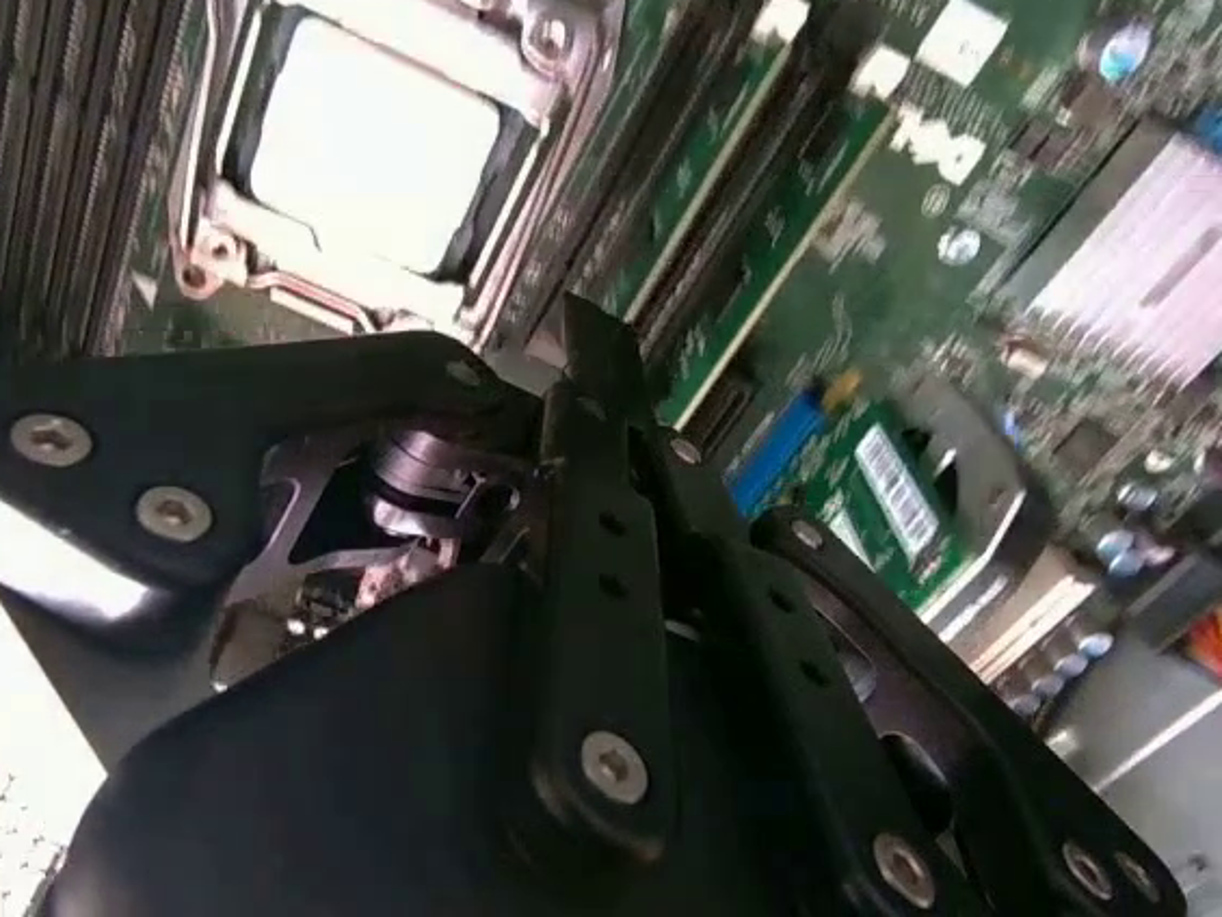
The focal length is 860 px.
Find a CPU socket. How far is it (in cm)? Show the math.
Position in the image: (403, 109)
Endpoints: (217, 80), (576, 161)
Size in the image = √((576 - 217)² + (161 - 80)²) = 368 px
Physical size ≈ 7.4 cm
Depth = focal length × physical size / size in the image = 860 × 7.4 / 368 = 17.3 cm
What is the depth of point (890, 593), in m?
0.119
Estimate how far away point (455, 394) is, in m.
0.115
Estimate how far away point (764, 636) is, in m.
0.088
